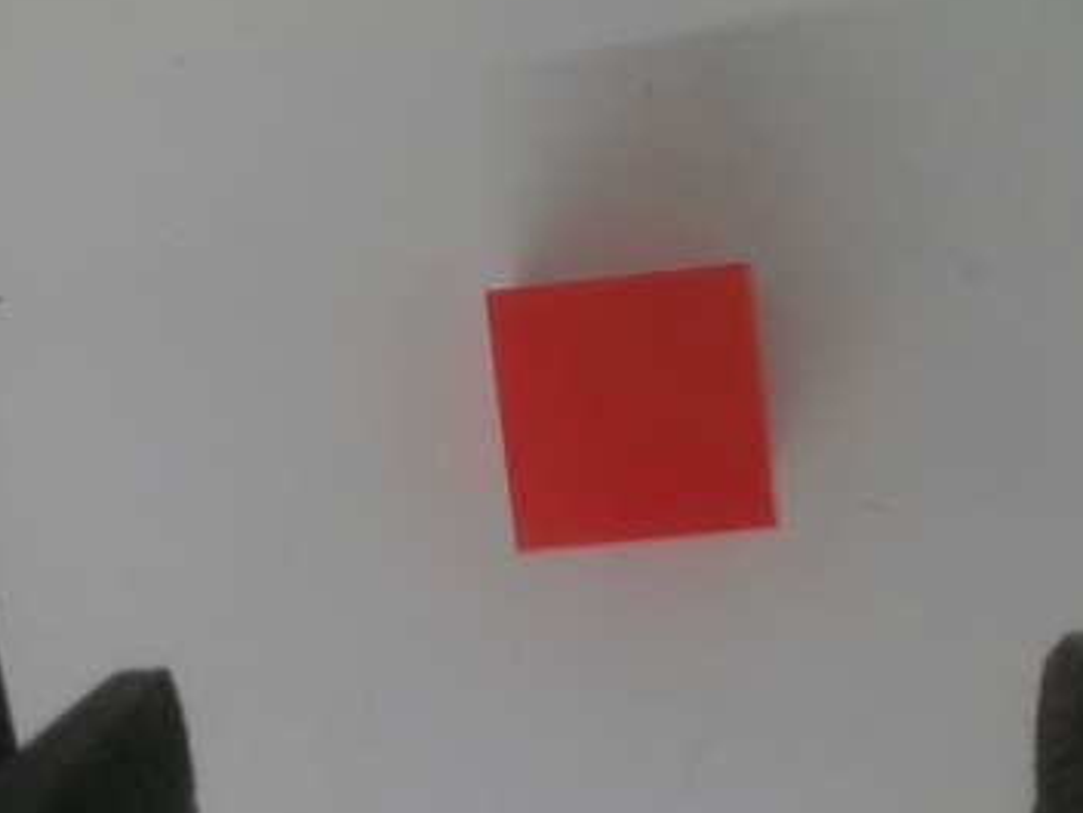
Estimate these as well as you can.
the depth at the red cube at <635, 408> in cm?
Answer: Approx. 25.3 cm
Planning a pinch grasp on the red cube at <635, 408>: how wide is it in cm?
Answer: Approx. 4.9 cm
